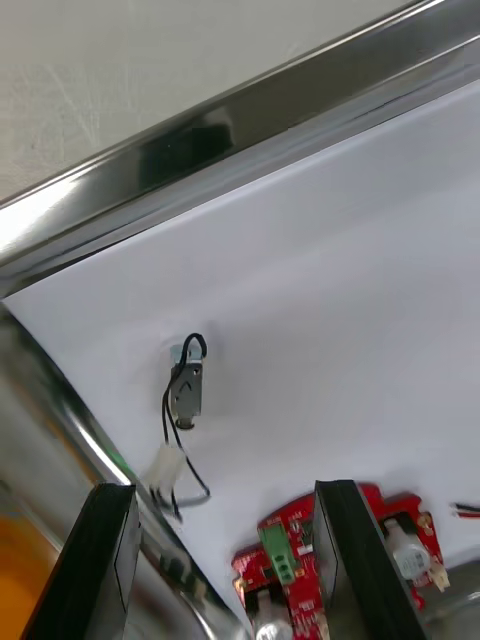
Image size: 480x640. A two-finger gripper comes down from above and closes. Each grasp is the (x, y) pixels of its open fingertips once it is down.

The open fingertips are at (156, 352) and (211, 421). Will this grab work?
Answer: No

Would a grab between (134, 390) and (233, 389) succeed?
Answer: Yes

